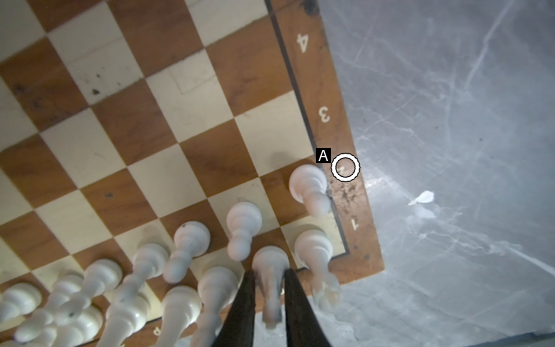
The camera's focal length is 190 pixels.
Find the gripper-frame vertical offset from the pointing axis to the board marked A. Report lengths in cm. up 5.0 cm
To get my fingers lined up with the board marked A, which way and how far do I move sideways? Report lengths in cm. right 3.4 cm
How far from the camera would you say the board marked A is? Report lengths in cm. 8.5 cm
